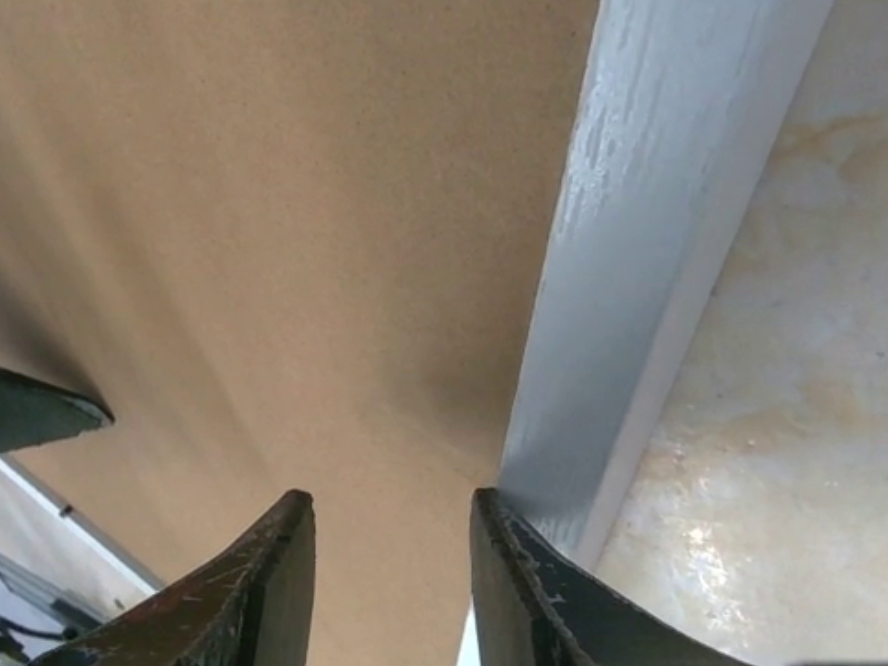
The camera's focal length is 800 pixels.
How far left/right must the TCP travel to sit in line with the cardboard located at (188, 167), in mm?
Left: 41 millimeters
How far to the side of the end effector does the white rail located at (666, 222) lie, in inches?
Right: 1.4 inches
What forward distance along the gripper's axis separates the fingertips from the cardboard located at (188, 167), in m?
0.055 meters
